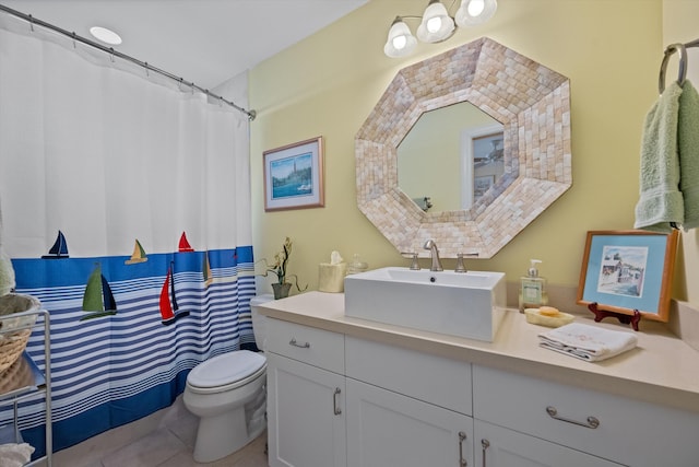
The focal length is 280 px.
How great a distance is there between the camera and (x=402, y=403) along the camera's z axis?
94 centimetres

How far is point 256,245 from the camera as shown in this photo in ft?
7.45

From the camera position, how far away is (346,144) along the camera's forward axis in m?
1.72

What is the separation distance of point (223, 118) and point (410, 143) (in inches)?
55.9

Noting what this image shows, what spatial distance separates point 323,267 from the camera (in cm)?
163

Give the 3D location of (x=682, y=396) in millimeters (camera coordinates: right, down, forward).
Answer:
(680, 333, 575)

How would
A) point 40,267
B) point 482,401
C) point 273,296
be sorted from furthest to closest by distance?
point 273,296 → point 40,267 → point 482,401

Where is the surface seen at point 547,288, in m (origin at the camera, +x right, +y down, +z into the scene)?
(0.81, 0.22, 1.16)

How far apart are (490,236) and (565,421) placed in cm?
73

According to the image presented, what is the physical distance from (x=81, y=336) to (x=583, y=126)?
243 centimetres

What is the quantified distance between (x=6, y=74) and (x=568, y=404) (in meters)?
2.33

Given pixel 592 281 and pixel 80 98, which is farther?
pixel 80 98

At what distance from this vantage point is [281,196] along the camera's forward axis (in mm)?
2070

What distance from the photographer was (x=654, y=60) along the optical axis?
3.26 feet

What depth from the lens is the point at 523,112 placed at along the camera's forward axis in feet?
3.92

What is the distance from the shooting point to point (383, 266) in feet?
5.18

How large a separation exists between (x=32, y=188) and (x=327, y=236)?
141cm

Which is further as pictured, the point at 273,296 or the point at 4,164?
the point at 273,296

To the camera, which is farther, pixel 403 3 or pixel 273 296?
pixel 273 296

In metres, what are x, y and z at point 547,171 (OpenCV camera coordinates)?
(0.81, -0.25, 1.15)

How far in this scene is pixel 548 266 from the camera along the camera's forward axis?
116 centimetres

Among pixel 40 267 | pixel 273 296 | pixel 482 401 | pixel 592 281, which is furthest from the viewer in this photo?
pixel 273 296

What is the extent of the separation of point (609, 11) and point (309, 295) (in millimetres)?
1738
